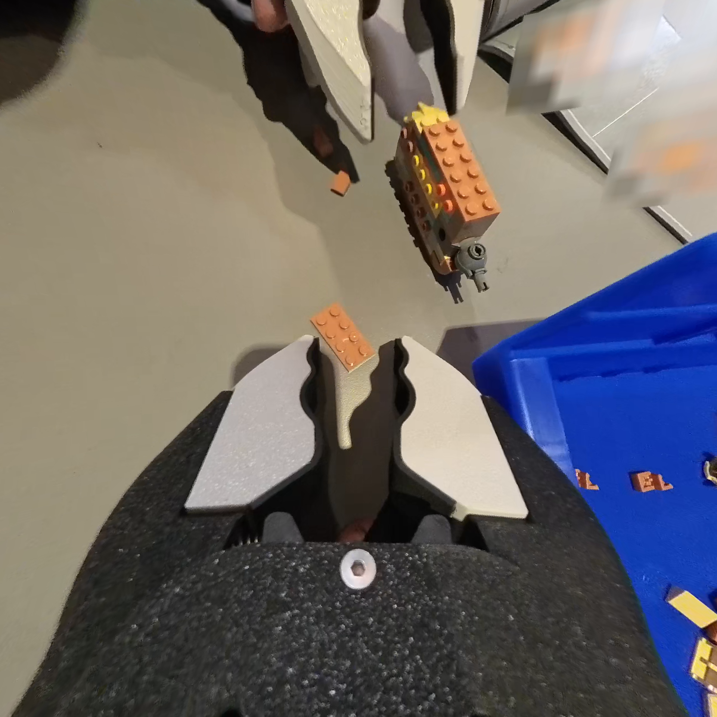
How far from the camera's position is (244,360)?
0.14 metres

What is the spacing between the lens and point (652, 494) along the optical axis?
0.14 m

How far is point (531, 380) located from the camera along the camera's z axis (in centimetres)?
9.8

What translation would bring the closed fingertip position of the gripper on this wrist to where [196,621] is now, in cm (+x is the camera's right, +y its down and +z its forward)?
(-2.3, 4.6, -10.1)

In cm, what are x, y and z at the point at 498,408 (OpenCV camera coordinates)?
(4.2, 1.5, 9.0)

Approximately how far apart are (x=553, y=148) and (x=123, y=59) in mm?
263

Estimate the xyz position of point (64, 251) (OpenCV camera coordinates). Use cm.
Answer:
(-14.6, -5.3, 15.0)

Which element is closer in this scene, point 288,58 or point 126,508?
point 126,508

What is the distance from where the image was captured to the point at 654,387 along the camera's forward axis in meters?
0.15

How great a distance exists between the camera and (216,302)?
15.0 centimetres

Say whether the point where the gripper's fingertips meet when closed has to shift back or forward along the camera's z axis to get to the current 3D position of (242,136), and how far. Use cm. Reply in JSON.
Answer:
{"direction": "forward", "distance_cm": 2.7}

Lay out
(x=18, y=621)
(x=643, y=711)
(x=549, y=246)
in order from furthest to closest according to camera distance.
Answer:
1. (x=549, y=246)
2. (x=18, y=621)
3. (x=643, y=711)

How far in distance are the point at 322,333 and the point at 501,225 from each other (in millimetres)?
120

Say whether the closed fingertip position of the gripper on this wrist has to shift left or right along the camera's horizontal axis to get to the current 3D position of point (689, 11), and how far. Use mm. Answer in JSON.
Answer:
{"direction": "right", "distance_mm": 243}

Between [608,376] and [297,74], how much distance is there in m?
0.25

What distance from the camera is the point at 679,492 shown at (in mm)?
141

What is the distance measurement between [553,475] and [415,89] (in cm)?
22.8

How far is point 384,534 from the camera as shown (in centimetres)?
13.2

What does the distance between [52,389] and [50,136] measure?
5.51 inches

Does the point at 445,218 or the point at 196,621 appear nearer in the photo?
the point at 196,621

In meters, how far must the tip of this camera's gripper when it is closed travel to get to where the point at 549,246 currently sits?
0.12

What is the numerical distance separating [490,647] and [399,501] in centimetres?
3.5

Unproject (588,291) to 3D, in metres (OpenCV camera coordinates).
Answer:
(0.126, -0.037, 0.165)

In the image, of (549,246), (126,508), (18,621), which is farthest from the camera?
(549,246)

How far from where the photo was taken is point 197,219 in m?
0.16

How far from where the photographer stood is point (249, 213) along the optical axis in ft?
0.53

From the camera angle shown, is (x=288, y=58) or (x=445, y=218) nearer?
(x=445, y=218)
